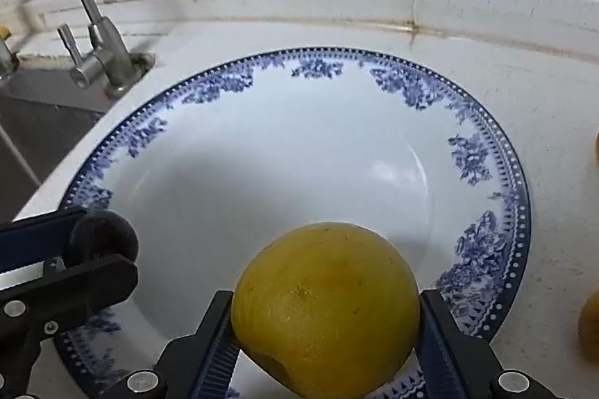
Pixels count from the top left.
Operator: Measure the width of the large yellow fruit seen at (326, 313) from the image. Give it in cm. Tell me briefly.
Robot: 4.6 cm wide.
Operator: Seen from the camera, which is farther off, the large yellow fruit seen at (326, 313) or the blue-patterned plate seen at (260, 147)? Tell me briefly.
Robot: The blue-patterned plate is more distant.
